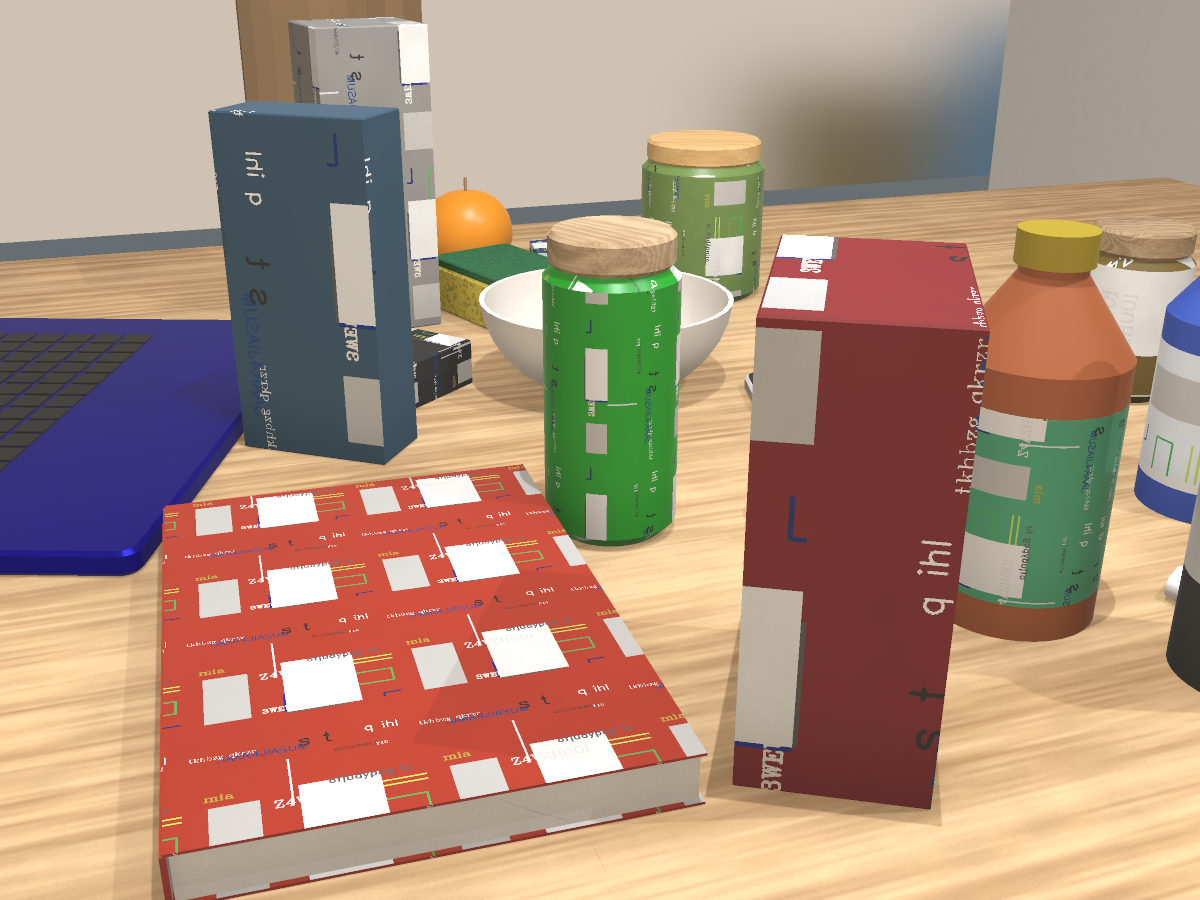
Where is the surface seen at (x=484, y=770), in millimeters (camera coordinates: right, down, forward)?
(-35, 98, 395)

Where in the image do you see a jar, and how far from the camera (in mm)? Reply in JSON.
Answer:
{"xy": [611, 377], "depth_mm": 541}

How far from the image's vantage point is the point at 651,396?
0.550 meters

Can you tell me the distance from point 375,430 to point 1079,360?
347mm

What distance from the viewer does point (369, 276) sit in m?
0.625

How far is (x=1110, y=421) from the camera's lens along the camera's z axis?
1.555 feet

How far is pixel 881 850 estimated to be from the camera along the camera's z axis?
0.391m

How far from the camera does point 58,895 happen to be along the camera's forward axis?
372 mm

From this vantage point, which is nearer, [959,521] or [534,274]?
[959,521]

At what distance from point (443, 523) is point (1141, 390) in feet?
1.404

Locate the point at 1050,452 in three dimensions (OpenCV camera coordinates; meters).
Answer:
(0.166, 0.001, 0.473)

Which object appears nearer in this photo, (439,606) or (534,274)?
(439,606)

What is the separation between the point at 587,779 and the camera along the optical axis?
1.299ft

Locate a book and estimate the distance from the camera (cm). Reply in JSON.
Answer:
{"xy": [394, 684], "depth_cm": 43.9}

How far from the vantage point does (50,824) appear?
40.1 centimetres

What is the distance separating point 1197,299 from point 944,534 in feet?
0.936

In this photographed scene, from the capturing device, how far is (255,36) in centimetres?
283.4

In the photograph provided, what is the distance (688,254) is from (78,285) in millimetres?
466

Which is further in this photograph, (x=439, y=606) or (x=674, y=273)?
(x=674, y=273)
